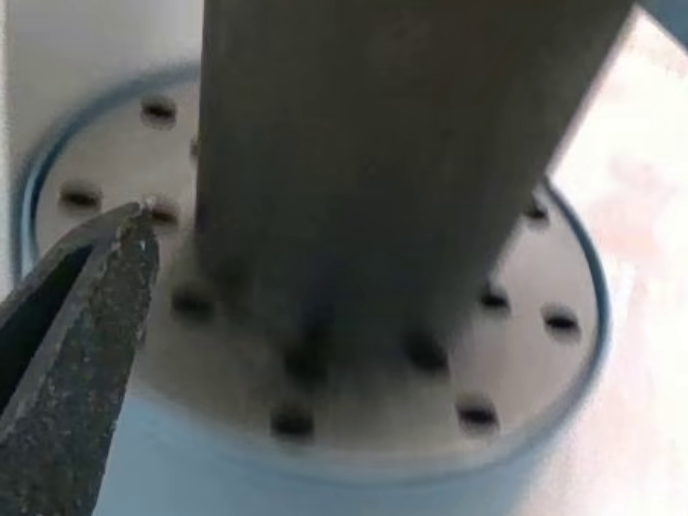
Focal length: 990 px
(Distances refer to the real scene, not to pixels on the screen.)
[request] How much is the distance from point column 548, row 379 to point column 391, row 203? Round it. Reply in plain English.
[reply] Approximately 6 cm.
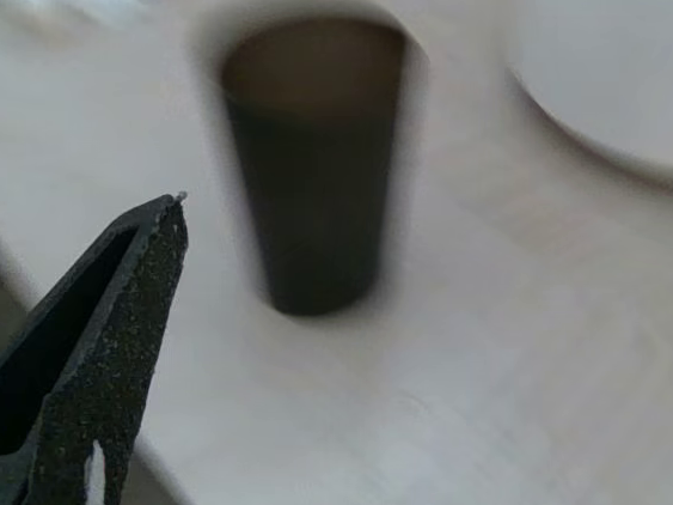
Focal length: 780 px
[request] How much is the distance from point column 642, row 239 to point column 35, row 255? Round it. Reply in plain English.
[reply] Approximately 30 cm.
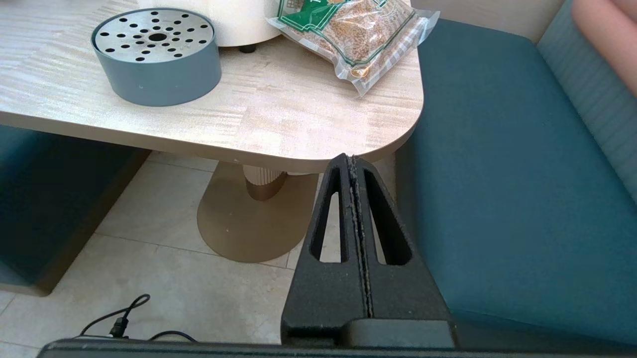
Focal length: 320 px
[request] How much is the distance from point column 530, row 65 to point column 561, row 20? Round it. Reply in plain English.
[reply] Approximately 30 cm.
